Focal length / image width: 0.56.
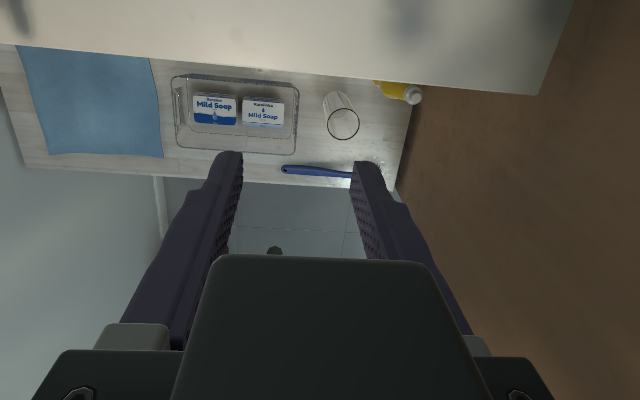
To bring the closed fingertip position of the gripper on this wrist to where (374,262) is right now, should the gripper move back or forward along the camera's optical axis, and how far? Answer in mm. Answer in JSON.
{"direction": "back", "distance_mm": 117}

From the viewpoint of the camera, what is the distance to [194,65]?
30.56 inches

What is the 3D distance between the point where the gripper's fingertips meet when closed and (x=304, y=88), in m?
0.688

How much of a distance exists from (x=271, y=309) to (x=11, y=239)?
1.082 metres

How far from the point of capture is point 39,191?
36.91 inches

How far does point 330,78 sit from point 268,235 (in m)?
1.372

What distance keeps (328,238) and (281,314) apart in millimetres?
2062

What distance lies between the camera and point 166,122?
83.3cm

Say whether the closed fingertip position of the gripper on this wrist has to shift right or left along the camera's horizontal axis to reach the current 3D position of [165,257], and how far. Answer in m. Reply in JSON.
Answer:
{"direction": "left", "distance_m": 0.030}

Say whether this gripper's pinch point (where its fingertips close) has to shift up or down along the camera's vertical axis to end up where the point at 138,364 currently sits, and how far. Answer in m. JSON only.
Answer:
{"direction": "down", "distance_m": 0.039}

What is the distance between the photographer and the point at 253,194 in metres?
1.921

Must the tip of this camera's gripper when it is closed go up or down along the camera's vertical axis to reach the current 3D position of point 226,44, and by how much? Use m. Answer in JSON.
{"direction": "up", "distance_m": 0.132}

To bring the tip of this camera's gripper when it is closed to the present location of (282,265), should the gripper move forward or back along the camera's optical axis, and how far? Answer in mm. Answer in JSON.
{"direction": "back", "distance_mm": 119}

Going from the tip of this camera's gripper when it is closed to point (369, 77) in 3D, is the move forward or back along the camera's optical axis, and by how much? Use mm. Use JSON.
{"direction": "forward", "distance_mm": 193}

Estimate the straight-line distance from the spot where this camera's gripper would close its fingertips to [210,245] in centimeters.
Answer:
7.4

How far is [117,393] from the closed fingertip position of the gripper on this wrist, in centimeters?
12.3

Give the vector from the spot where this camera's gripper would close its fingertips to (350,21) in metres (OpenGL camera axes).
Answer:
(0.038, 0.151, -0.167)

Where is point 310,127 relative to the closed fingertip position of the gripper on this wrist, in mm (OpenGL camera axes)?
(-12, 158, -691)

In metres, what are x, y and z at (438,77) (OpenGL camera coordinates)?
(0.119, 0.123, -0.365)

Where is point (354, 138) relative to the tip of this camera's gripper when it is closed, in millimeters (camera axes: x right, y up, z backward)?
(93, 136, -711)
